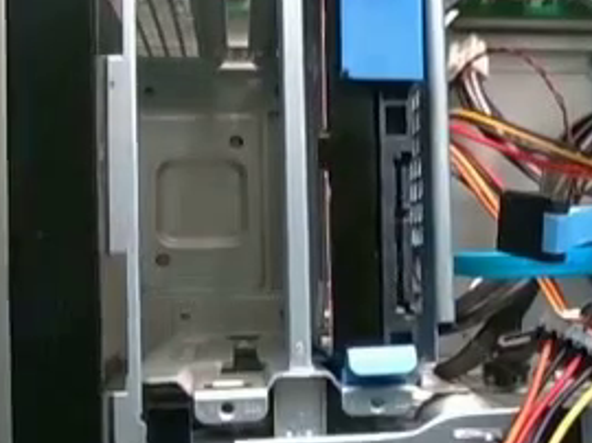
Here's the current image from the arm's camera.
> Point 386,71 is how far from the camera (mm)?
Approx. 213 mm
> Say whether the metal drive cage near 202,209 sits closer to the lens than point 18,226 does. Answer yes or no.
No
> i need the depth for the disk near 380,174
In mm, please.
Approx. 215 mm
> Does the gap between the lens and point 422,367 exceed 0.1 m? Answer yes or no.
Yes
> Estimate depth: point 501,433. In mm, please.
Approx. 199 mm
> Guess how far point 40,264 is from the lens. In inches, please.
Approx. 7.4 in
